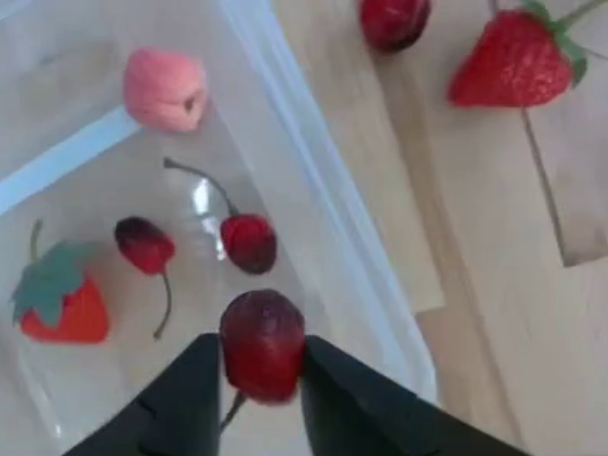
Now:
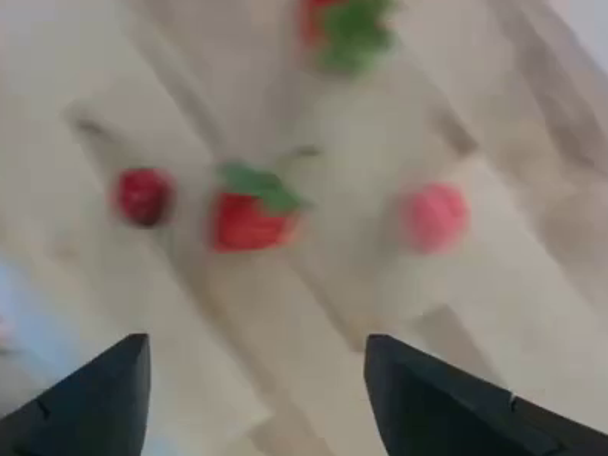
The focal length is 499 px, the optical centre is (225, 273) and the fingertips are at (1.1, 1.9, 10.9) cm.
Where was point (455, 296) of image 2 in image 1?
out of view
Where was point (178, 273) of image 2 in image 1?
[389, 119]
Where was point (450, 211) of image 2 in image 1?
out of view
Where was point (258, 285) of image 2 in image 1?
[477, 156]
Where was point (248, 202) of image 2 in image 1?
[544, 35]
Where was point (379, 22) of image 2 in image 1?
out of view
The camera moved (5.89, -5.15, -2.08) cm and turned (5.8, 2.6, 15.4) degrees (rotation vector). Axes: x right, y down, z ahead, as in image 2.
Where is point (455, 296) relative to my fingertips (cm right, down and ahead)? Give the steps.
Match in image 1: out of view, so can't triangulate
Estimated depth ≈ 20.7 cm
Right of the camera = (x - centre x) · depth / focal length = (455 - 225) · 20.7 / 499 = 9.5 cm
Down from the camera = (y - centre y) · depth / focal length = (296 - 273) · 20.7 / 499 = 1.0 cm
From the fingertips = (right, down, depth) - fingertips = (9.5, 1.0, 20.7) - (1.1, 1.9, 10.9) = (8.4, -0.9, 9.8) cm
Would the fingertips close on that exact spot? no
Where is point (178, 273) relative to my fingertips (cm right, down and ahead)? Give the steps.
Match in image 1: (389, 119)
Lens distortion: small
Corrected for the turn = (389, 119) rotated by (-5.8, -2.6, -15.4) degrees = (322, 141)
Parallax in x = 322 - 178 = 144 px
Pixels from centre = 322 - 225 = 97 px
Depth = (focal length · move right - pixels from centre · move ahead) / parallax = (499 · 5.89 - 97 · (-2.08)) / 144 = (2939.11 - (-201.76)) / 144 = 3140.87 / 144 = 21.8 cm
Right of the camera = (x - centre x) · depth / focal length = (178 - 225) · 21.8 / 499 = -2.1 cm
Down from the camera = (y - centre y) · depth / focal length = (273 - 273) · 21.8 / 499 = 0.0 cm
From the fingertips = (right, down, depth) - fingertips = (-2.1, 0.0, 21.8) - (1.1, 1.9, 10.9) = (-3.2, -1.9, 10.9) cm
Would the fingertips close on that exact spot? no
